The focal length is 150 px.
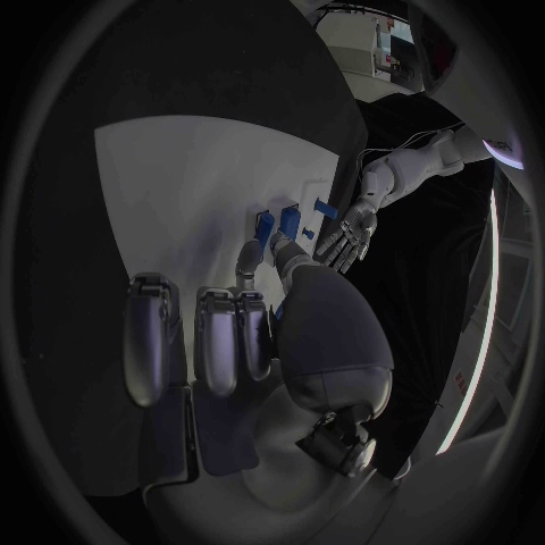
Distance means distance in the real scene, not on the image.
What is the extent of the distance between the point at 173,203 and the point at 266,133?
10.3 cm

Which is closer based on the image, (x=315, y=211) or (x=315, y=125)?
(x=315, y=125)

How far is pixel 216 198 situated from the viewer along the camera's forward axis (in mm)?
119

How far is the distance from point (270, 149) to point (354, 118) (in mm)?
367

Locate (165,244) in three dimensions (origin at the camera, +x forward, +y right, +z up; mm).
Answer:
(98, -78, 16)

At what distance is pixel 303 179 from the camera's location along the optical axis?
21.8cm

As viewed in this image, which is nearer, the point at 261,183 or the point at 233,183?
the point at 233,183

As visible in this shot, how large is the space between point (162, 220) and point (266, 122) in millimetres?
118

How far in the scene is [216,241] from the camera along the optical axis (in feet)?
0.453

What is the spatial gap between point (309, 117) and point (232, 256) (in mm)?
183

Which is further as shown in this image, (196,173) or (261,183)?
(261,183)

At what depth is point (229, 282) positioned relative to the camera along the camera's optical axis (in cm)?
17.9

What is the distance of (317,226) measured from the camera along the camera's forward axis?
34.8 centimetres

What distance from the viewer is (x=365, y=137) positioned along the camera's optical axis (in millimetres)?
462

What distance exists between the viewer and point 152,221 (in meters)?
0.084

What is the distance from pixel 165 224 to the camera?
9.2cm

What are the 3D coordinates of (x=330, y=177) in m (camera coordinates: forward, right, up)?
(0.310, 0.144, 0.174)
